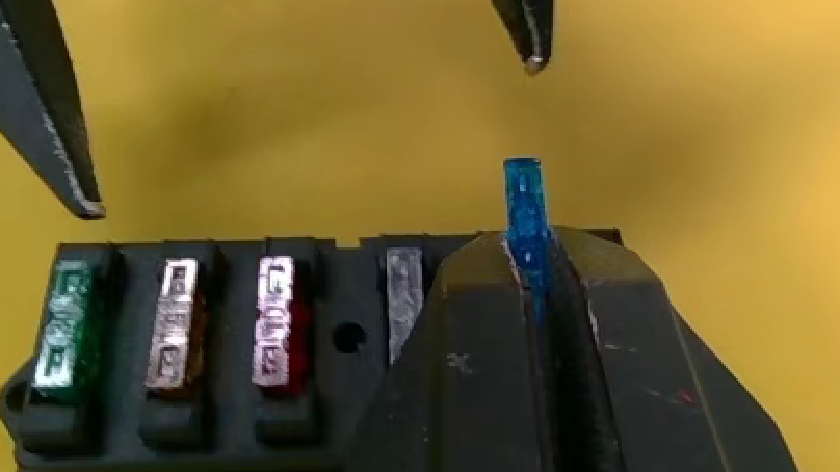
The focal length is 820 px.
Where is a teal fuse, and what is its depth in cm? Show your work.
Pixel: (69, 342)
Opposite edges: (59, 401), (88, 263)
Apparent size = √((88 - 59)² + (401 - 263)²) = 141 px
Physical size ≈ 2.1 cm
Depth = focal length × physical size / apparent size = 820 × 2.1 / 141 = 12.2 cm
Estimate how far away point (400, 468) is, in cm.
6.2
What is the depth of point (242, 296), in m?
0.128
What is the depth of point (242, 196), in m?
0.163
